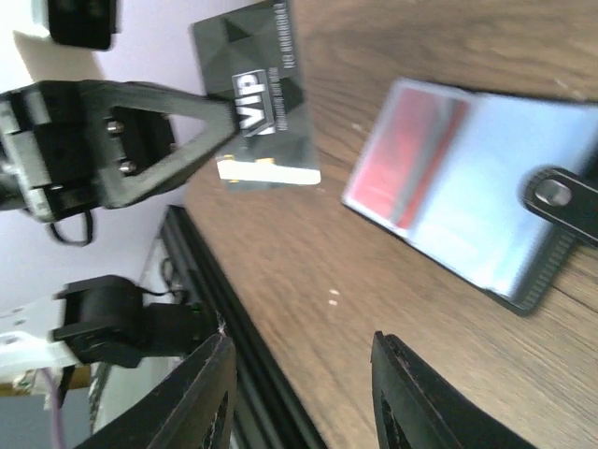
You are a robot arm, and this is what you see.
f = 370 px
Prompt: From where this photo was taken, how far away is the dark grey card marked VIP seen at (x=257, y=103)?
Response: 6.9 in.

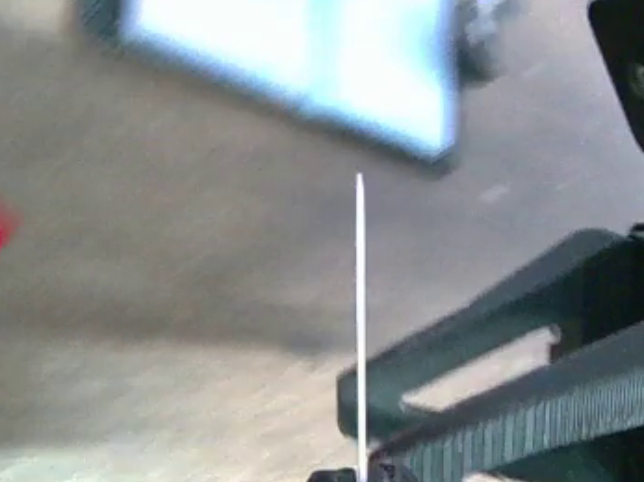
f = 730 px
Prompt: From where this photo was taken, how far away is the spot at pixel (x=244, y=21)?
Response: 8.8 in.

